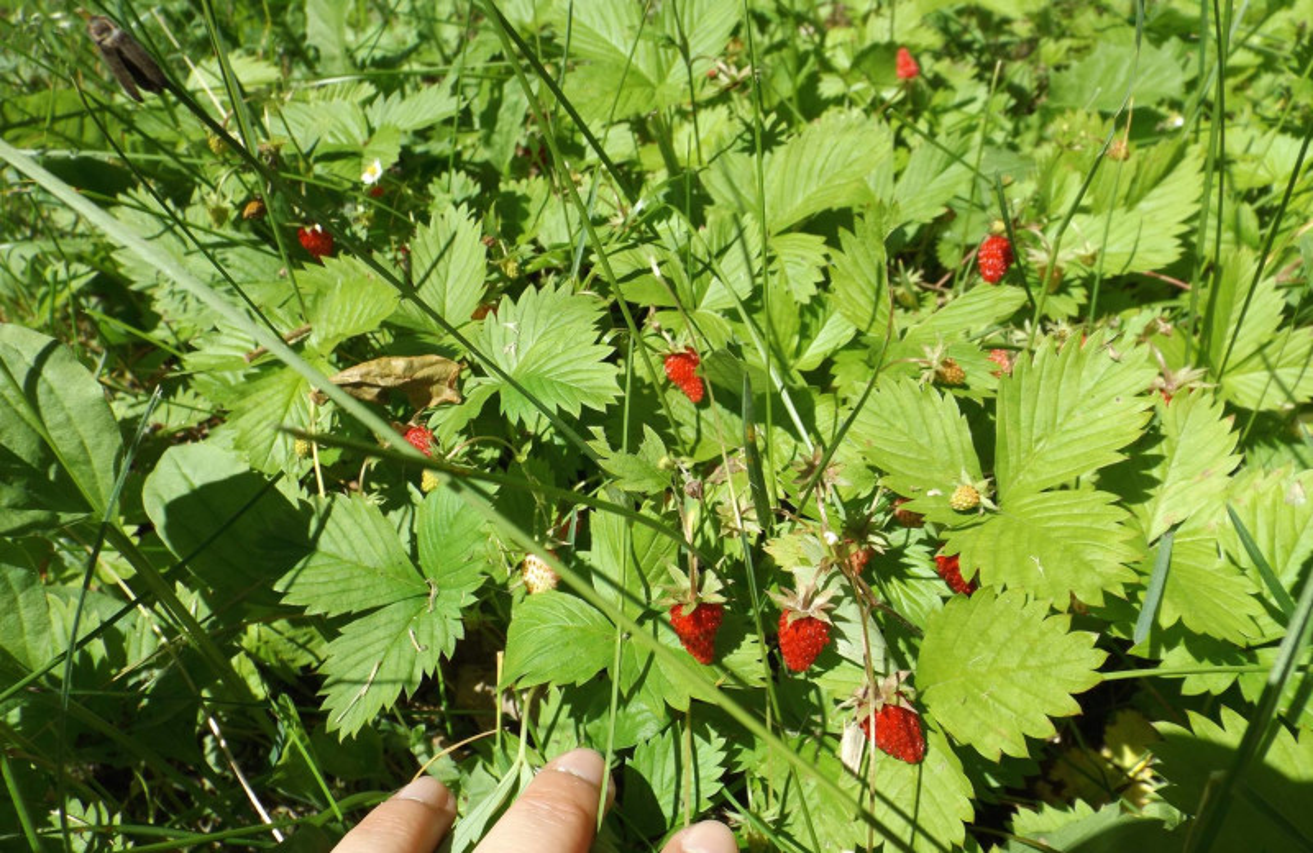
Input: Along the viewing direction, how far away is the serrated green leaf at pixel <1051, 547>? No need to be exact. Reply in plain English.
Output: In camera coordinates, the serrated green leaf at pixel <1051, 547> has a depth of 8 inches.
Input: Is the camera more than 5 inches away from the withered leaf at pixel <402, 381>?
Output: Yes
Input: How much extra distance from the camera does point <532, 205> have compared with the red strawberry at pixel <803, 625>? No need to be exact. Reply in plain English.
Output: Relative to the red strawberry at pixel <803, 625>, point <532, 205> is further back by 4 inches.
Input: depth of the wild strawberry at pixel <892, 717>
No need to be exact. Reply in plain English.
Output: From the viewpoint of this photo, the wild strawberry at pixel <892, 717> is 7 inches away.
